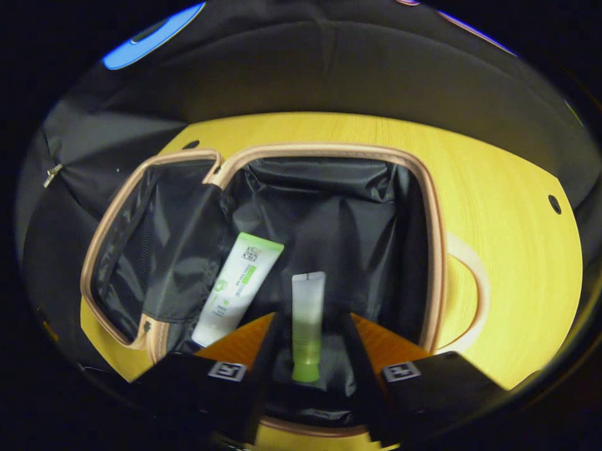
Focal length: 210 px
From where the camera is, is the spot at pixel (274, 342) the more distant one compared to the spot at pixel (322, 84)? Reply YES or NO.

NO

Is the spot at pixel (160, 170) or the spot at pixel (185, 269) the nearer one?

the spot at pixel (185, 269)

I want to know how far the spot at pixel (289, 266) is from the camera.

209 mm

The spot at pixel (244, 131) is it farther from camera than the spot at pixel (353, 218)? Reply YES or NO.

YES

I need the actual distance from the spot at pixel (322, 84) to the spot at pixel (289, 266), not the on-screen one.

331 mm

